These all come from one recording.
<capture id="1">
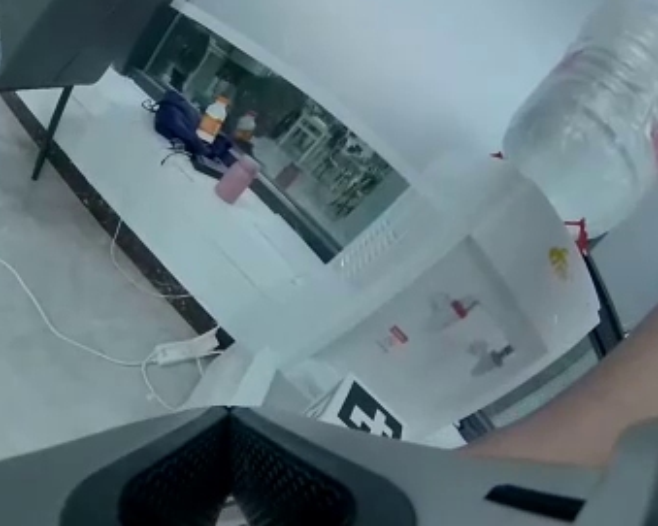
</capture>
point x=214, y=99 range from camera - 1107 mm
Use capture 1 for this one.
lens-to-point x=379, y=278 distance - 425 mm
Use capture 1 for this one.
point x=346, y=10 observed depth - 870 mm
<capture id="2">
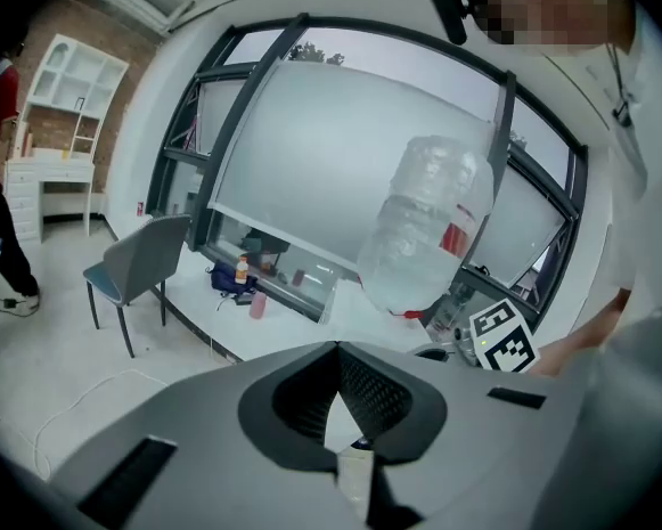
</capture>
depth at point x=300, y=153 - 957 mm
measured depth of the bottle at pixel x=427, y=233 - 327 mm
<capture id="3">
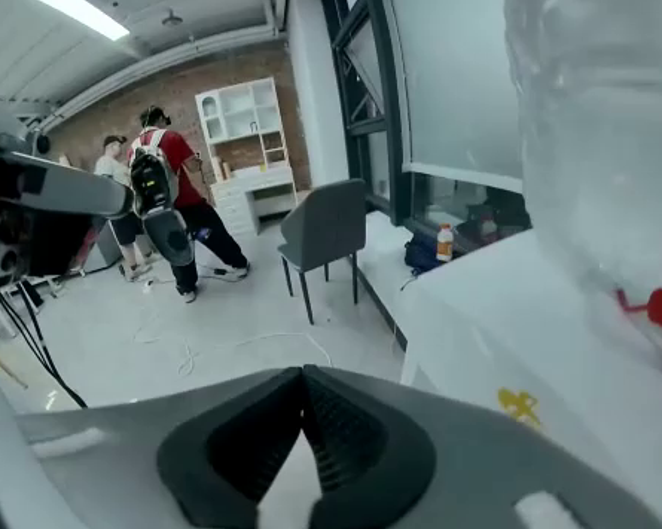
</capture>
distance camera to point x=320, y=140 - 2036 mm
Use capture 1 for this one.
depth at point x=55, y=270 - 590 mm
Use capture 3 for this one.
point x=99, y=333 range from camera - 1291 mm
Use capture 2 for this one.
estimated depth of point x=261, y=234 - 1232 mm
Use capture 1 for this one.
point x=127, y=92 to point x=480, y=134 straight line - 1290 mm
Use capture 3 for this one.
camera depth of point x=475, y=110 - 735 mm
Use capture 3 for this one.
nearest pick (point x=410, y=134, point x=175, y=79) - point x=410, y=134
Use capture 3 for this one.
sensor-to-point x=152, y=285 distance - 1943 mm
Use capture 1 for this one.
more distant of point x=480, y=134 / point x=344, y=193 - point x=344, y=193
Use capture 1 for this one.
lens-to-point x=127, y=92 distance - 846 mm
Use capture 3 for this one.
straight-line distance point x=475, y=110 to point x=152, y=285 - 2907 mm
